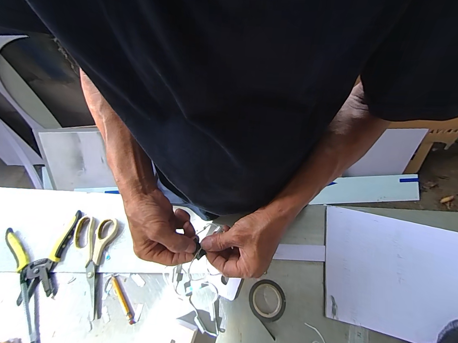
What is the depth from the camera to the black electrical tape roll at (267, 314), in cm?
35.4
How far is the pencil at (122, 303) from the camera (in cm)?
37.0
